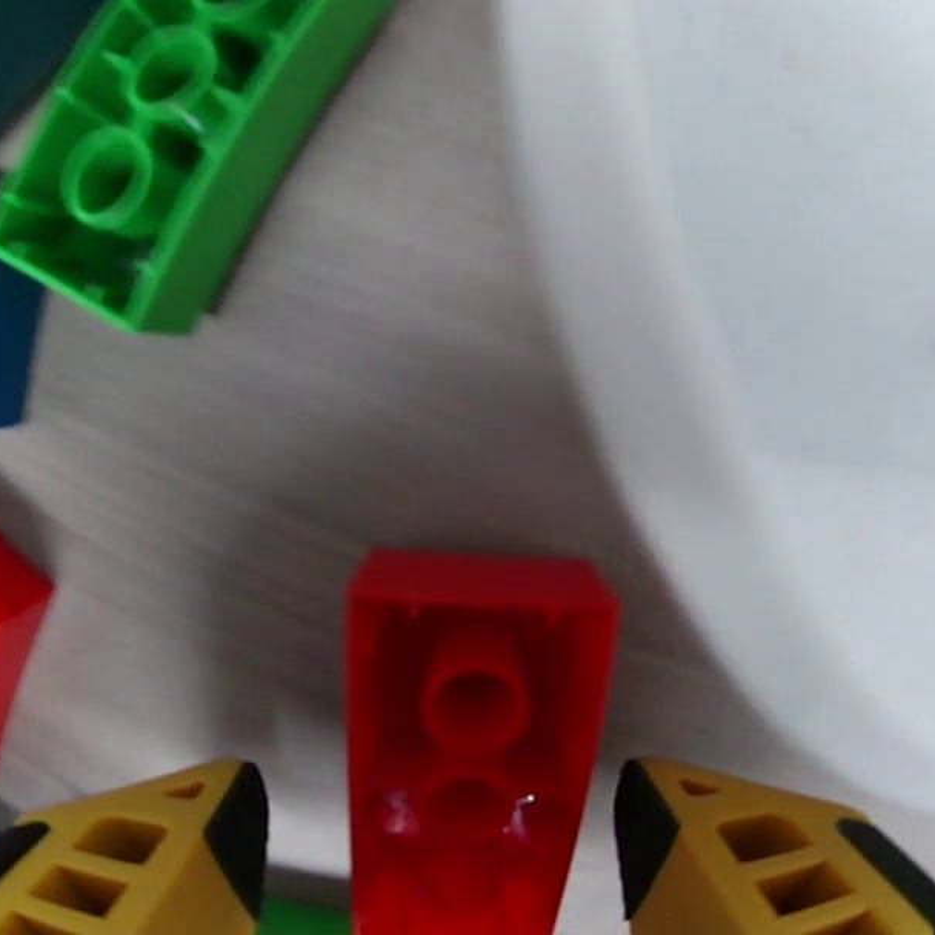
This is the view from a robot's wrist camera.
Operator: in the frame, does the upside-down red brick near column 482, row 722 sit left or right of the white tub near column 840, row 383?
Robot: Left.
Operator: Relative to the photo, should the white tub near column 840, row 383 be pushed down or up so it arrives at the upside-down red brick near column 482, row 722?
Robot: Down.
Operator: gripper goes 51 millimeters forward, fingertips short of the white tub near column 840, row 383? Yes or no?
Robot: No.
